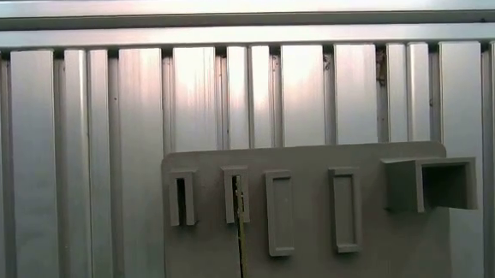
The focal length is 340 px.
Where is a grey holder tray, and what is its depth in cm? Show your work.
Location: (348, 221)
Opposite edges: (166, 264), (449, 251)
Apparent size = sqrt((449 - 166)**2 + (264 - 251)**2) = 283 px
True size ~ 20.5 cm
Depth = focal length * true size / apparent size = 340 * 20.5 / 283 = 24.6 cm
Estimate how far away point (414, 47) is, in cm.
25.0
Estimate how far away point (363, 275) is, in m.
0.243
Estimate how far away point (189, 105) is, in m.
0.249
